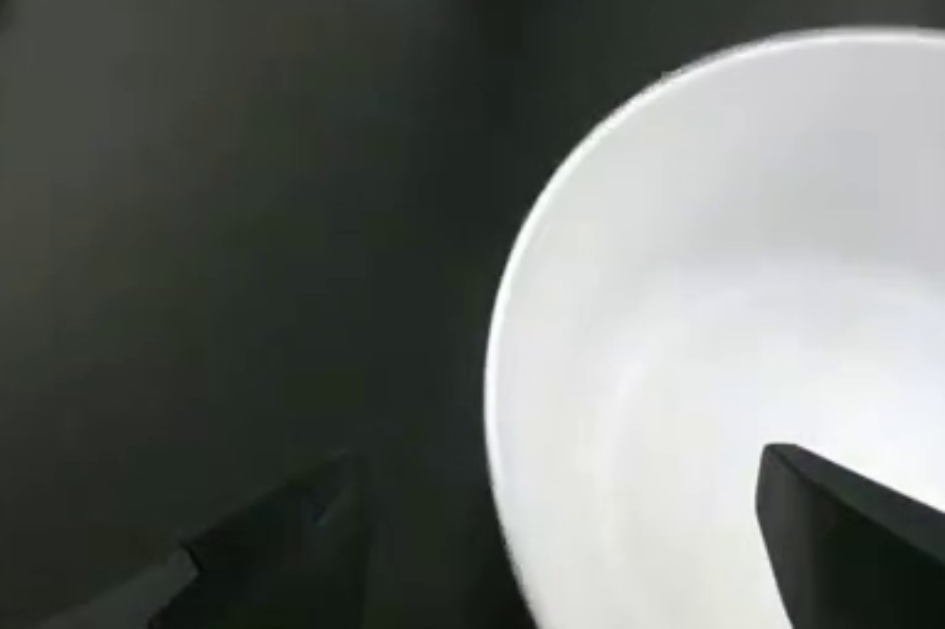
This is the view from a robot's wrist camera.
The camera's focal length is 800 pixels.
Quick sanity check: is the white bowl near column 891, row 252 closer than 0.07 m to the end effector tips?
Nope
